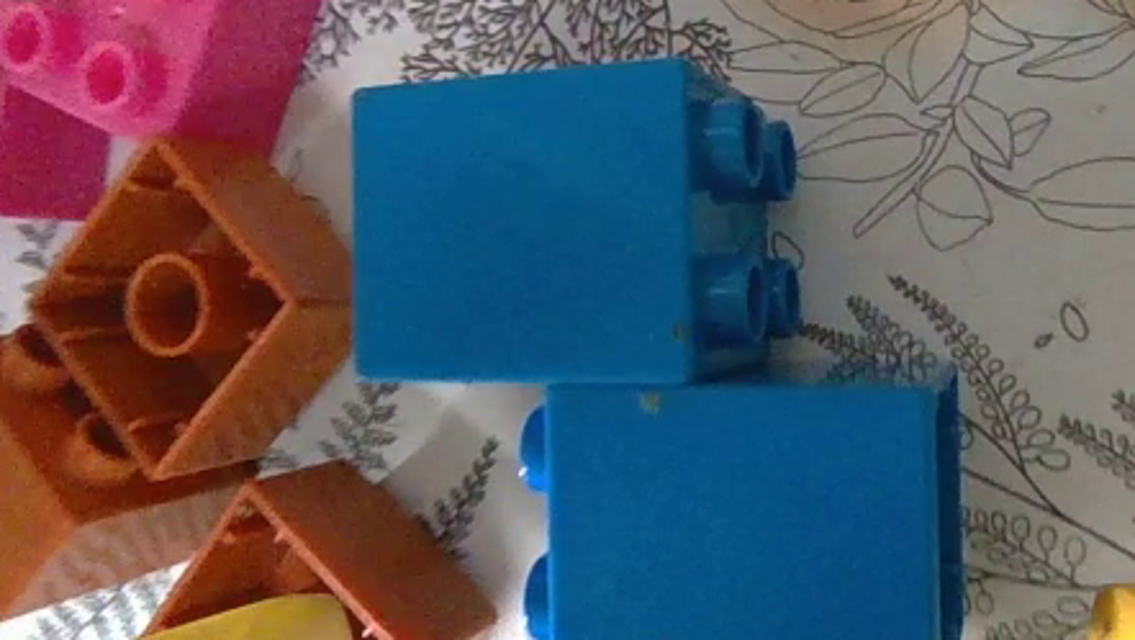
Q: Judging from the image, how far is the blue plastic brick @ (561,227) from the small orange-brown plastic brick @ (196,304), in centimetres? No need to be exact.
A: 6 centimetres
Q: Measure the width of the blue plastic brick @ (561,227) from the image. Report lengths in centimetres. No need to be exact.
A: 3 centimetres
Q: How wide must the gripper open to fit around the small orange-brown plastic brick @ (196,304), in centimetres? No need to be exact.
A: 4 centimetres
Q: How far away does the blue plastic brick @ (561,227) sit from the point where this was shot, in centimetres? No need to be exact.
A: 10 centimetres
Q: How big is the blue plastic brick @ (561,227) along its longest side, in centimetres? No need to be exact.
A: 5 centimetres
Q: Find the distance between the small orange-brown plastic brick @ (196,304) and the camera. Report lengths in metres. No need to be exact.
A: 0.13 metres
